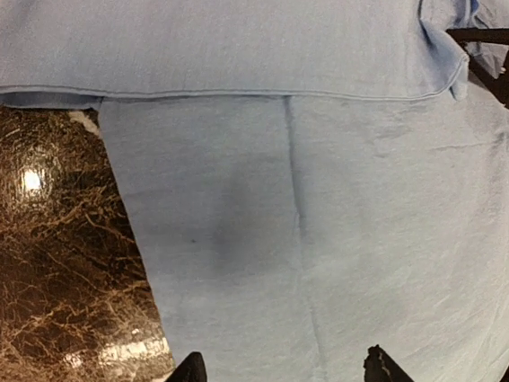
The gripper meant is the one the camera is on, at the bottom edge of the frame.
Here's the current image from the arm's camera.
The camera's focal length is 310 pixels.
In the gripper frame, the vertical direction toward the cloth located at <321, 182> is up.
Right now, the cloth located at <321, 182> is 0.104 m from the gripper tips.
